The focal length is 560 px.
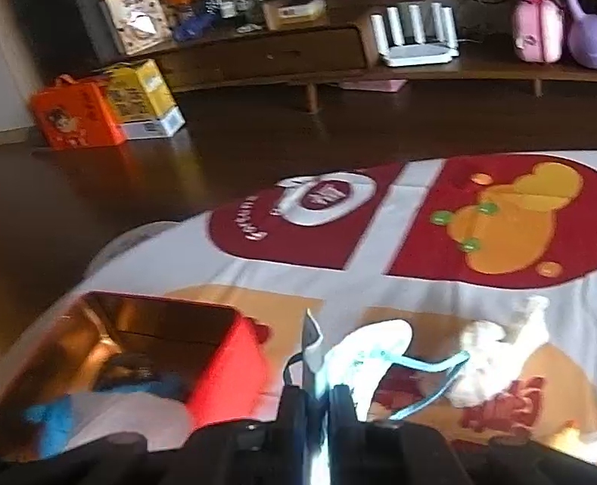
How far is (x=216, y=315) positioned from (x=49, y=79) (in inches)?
100.27

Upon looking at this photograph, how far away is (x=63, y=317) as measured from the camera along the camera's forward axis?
1.577 ft

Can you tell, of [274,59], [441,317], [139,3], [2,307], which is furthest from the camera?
[139,3]

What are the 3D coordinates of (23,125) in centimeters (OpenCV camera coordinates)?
(-153.5, -66.1, 285.1)

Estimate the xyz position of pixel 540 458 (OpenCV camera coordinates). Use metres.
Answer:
(0.038, 0.034, 0.079)

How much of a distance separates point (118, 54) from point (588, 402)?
2398 mm

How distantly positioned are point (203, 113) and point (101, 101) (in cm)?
45.2

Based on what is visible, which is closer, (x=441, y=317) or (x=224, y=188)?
(x=441, y=317)

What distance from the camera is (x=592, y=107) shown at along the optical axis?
158.9 cm

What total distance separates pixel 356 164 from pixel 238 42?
0.689m

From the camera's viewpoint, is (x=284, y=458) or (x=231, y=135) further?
(x=231, y=135)

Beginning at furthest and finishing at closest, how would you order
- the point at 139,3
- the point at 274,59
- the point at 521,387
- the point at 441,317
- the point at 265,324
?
1. the point at 139,3
2. the point at 274,59
3. the point at 265,324
4. the point at 441,317
5. the point at 521,387

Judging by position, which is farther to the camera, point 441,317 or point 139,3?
point 139,3

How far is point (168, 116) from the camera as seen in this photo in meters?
2.245

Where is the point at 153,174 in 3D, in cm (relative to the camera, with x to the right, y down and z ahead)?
(-54.2, -25.6, 205.3)

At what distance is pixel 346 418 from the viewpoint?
0.354 ft

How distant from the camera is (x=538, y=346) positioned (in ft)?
1.293

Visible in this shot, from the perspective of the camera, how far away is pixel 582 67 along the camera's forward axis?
1.499 meters

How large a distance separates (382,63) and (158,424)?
5.726ft

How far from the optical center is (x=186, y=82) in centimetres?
220.1

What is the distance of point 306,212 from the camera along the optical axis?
2.042 feet

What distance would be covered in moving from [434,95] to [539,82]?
37.9 centimetres

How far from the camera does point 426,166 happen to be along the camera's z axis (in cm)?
63.6
